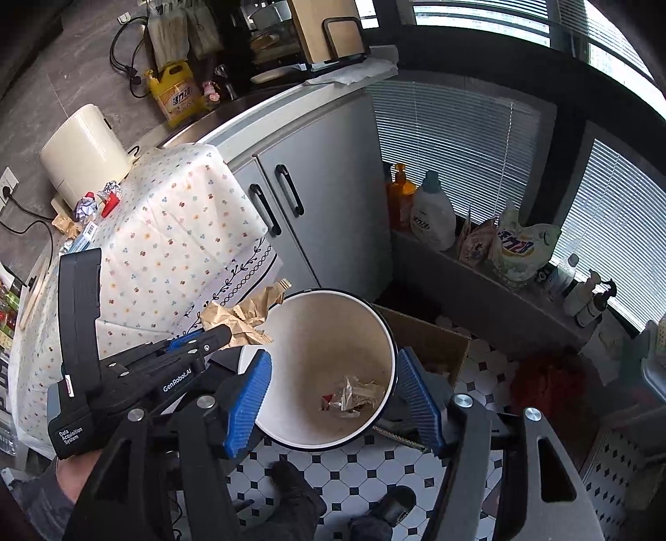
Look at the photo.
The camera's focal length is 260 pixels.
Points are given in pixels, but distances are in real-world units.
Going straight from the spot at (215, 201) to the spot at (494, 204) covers 0.706 meters.
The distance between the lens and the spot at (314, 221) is 0.554 meters.
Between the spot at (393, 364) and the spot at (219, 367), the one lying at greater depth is the spot at (219, 367).
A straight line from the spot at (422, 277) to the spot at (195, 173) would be 0.825 meters long.
